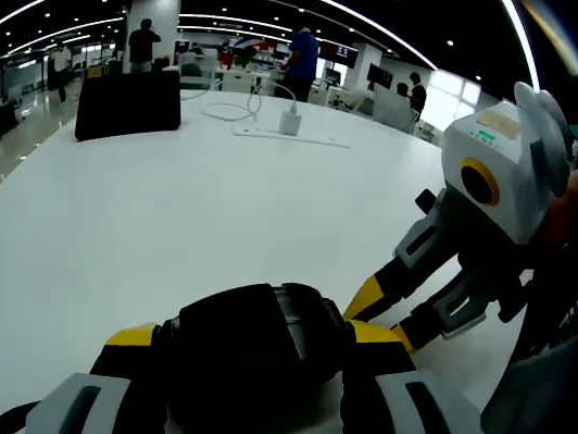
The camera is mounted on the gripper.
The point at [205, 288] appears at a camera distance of 0.164 metres.
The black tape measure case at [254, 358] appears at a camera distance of 0.062 metres.
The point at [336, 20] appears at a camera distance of 3.818 metres.
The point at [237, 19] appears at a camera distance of 4.207 metres.
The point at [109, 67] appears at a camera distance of 3.221 metres.
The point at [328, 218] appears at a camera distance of 0.284 metres.
